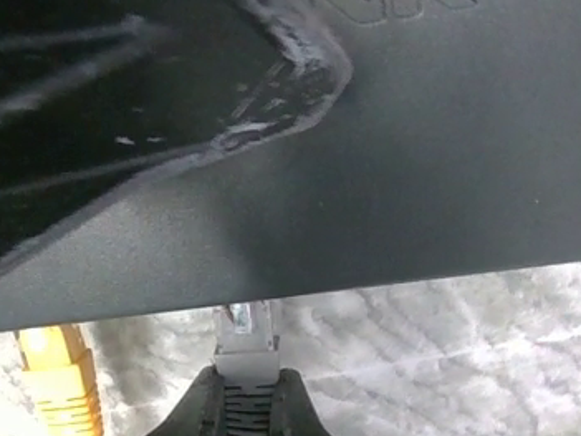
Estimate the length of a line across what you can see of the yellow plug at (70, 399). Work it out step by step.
True size ≈ 1.4 cm
Edges: (35, 406), (98, 395)
Size in the image = √((98 - 35)² + (406 - 395)²) = 64 px
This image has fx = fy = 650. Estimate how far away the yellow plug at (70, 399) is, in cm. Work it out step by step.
Distance from the camera = focal length × true size / size in the image = 650 × 1.4 / 64 = 14.2 cm
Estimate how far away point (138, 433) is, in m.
0.173
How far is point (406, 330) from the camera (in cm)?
15.6
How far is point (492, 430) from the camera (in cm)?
16.7
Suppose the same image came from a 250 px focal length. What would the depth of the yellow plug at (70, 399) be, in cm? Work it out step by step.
Distance from the camera = focal length × true size / size in the image = 250 × 1.4 / 64 = 5.5 cm
